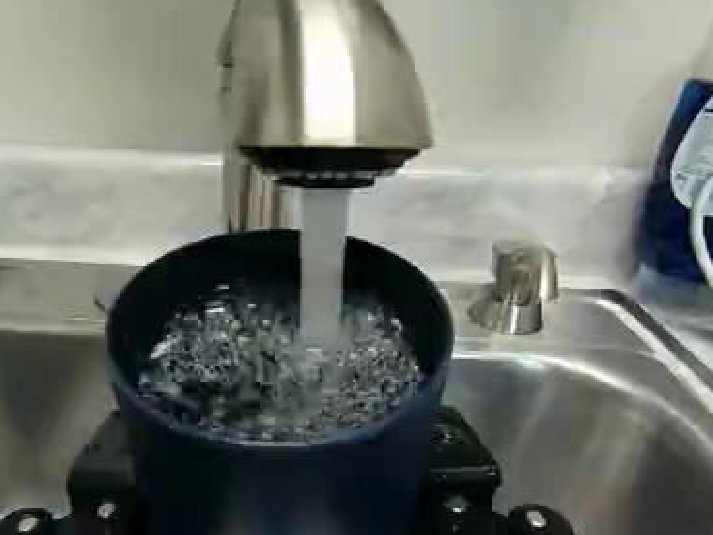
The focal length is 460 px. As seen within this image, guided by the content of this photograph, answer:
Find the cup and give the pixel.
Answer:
[283,522]

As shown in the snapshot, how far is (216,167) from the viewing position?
15.71 inches

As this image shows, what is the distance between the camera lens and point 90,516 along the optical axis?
104 mm

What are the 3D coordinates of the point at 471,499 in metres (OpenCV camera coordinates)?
(0.030, 0.062, 0.126)

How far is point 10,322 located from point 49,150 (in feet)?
0.547

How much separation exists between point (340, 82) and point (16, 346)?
33.4cm

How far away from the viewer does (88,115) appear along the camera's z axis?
38.9cm

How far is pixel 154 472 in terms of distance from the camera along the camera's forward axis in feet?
0.264

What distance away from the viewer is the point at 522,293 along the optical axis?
35.4 centimetres

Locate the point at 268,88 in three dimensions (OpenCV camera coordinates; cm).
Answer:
(-2.1, -4.1, 10.9)

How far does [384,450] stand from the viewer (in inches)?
3.17

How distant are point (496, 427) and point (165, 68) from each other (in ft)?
1.269

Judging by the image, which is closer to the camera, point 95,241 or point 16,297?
point 16,297

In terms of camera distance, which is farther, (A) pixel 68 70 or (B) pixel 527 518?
(A) pixel 68 70

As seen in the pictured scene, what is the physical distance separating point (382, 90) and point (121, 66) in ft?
1.178

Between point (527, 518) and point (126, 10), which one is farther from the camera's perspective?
point (126, 10)

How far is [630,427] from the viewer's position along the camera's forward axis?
317 mm

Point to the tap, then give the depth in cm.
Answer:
(330, 66), 10.8 cm

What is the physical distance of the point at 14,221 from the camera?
15.48 inches
